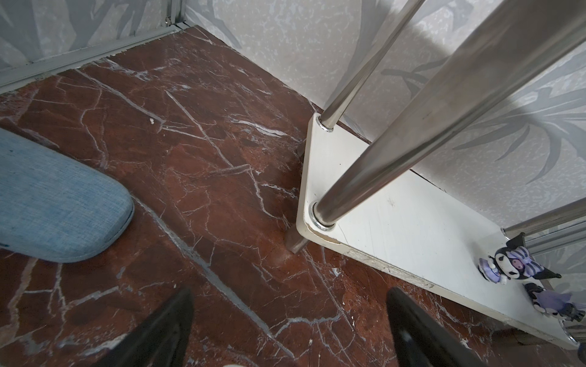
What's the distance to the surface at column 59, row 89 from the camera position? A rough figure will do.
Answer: 215 millimetres.
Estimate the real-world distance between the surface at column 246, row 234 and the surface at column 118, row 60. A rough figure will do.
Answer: 280 millimetres.
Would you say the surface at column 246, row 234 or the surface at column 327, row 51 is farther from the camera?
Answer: The surface at column 327, row 51.
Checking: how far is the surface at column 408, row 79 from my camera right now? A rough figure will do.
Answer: 465 millimetres.
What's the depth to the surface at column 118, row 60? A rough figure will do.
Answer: 276 millimetres.
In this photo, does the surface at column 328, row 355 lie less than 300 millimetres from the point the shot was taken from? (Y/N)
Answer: Y.
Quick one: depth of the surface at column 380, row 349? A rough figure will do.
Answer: 226 millimetres.
